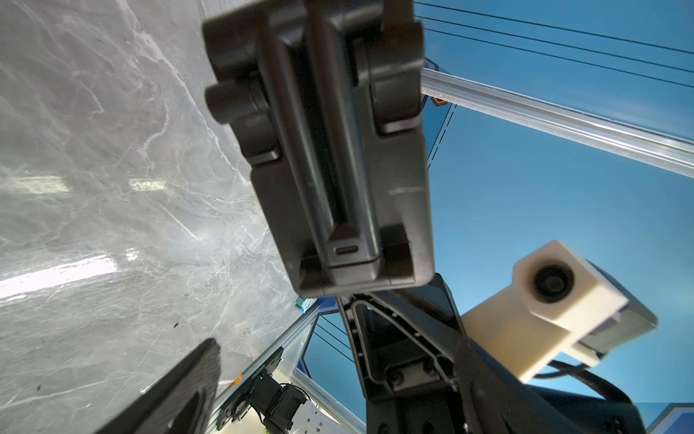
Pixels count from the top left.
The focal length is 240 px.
Point [603, 241] has a depth from the camera of 53.5 cm.
Seen from the camera, point [83, 389] lies at a depth of 21.3 cm.
The 3D distance between point [113, 404] and point [441, 198] comes to 69.6 cm.
Between point [113, 404] and point [572, 20], the one that lies farther from the camera is point [572, 20].
The scene depth at point [441, 198] is 66.4 cm.
Point [215, 216] sits 26.5 cm from the camera.
Point [470, 199] appears at a camera distance of 63.5 cm.
